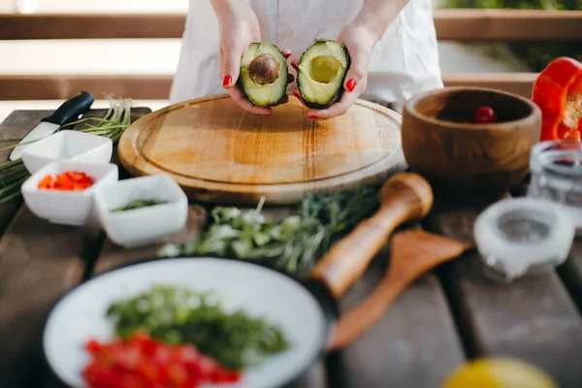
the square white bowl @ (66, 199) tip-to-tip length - 113mm
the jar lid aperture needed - 106mm
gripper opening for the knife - 21mm
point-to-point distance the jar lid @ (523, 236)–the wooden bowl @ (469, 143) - 131mm
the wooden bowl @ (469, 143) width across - 152mm
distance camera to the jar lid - 1125mm
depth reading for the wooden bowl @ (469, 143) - 1190mm
